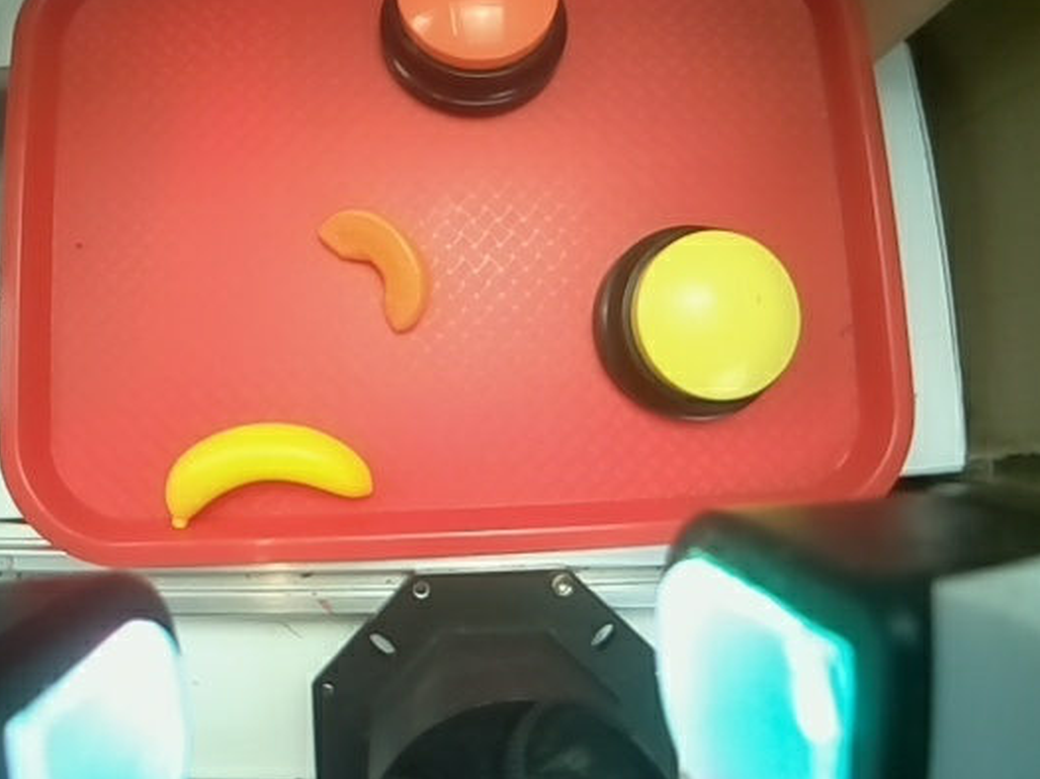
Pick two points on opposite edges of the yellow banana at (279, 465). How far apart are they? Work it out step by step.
Real size ≈ 8.2 cm
Edges: (166, 485), (355, 452)
Size in pixels = √((355 − 166)² + (485 − 452)²) = 192 px
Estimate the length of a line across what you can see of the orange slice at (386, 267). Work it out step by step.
Real size ≈ 6.0 cm
Edges: (342, 212), (424, 314)
Size in pixels = √((424 − 342)² + (314 − 212)²) = 131 px
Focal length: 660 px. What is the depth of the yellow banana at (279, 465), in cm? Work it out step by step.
Distance from the camera = focal length × real size ÷ size in pixels = 660 × 8.2 ÷ 192 = 28.2 cm
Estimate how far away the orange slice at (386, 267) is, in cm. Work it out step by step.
Distance from the camera = focal length × real size ÷ size in pixels = 660 × 6.0 ÷ 131 = 30.2 cm
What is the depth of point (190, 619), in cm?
29.8
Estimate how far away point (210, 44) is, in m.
0.309
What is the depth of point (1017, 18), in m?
0.256
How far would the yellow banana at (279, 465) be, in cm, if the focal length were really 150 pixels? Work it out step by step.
Distance from the camera = focal length × real size ÷ size in pixels = 150 × 8.2 ÷ 192 = 6.4 cm
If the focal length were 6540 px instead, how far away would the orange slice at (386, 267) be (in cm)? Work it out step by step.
Distance from the camera = focal length × real size ÷ size in pixels = 6540 × 6.0 ÷ 131 = 299.5 cm
